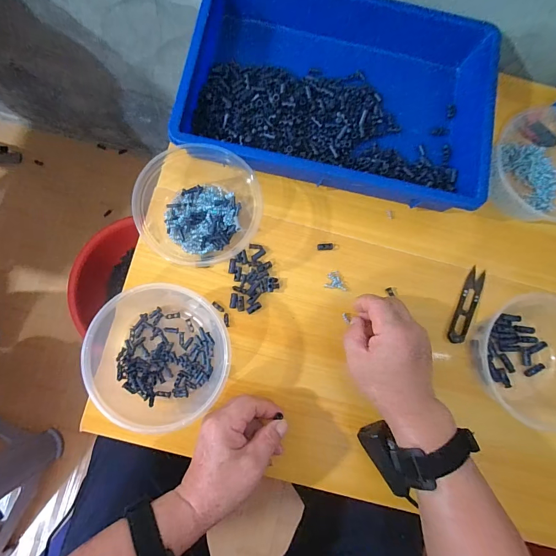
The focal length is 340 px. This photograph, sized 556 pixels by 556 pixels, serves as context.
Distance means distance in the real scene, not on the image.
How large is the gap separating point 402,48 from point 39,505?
1192 millimetres

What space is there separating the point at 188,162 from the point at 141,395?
29.1 centimetres

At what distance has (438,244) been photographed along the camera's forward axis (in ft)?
1.48

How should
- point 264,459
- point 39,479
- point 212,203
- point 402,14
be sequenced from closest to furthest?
1. point 264,459
2. point 212,203
3. point 402,14
4. point 39,479

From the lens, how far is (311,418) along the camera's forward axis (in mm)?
400

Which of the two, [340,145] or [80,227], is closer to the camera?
[340,145]

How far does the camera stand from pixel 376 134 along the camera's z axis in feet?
1.50

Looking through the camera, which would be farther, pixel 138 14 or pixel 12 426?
pixel 12 426

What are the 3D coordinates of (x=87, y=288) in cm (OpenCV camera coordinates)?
(-45.4, 2.6, 76.0)

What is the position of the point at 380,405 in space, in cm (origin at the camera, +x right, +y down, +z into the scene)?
(10.0, 12.8, 34.8)

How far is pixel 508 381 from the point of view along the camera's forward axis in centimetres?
43.0

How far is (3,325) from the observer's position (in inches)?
32.18

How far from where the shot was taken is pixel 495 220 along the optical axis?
1.476 feet

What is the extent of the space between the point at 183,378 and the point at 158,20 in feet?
1.83

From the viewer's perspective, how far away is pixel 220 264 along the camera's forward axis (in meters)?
0.41

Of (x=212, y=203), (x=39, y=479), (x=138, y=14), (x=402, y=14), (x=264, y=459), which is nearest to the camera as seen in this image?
(x=264, y=459)

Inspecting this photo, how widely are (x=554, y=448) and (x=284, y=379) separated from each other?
0.34m

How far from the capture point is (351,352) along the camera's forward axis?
0.37 m

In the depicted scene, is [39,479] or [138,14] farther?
[39,479]

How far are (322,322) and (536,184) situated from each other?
33.8cm

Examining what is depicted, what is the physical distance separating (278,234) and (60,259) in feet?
2.42

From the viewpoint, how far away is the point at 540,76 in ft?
1.65

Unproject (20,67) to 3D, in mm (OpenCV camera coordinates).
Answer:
(-585, -476, 718)
